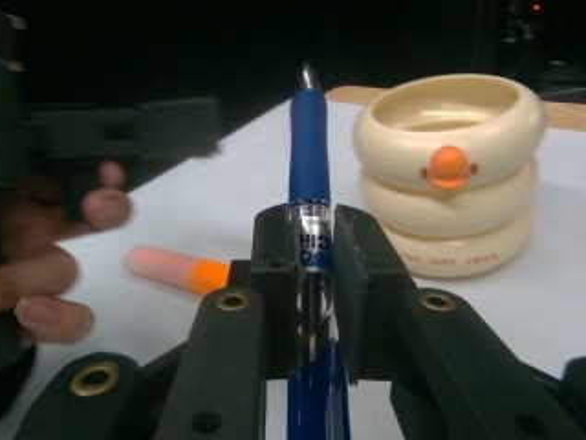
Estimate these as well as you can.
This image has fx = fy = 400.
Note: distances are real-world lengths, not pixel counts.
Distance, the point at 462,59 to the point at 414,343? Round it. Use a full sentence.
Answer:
The real-world distance between the point at 462,59 and the point at 414,343 is approximately 61 inches.
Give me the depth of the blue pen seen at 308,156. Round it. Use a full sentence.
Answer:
The z-distance from the camera to the blue pen seen at 308,156 is 4 inches.
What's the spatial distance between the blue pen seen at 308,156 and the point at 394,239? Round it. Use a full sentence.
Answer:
The blue pen seen at 308,156 and the point at 394,239 are 7 inches apart.
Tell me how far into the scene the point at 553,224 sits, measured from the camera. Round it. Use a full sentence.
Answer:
The range from the camera to the point at 553,224 is 11 inches.
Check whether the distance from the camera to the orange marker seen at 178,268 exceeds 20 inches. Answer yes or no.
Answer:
No.
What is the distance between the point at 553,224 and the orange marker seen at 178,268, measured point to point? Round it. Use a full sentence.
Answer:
distance from the point at 553,224 to the orange marker seen at 178,268 is roughly 10 inches
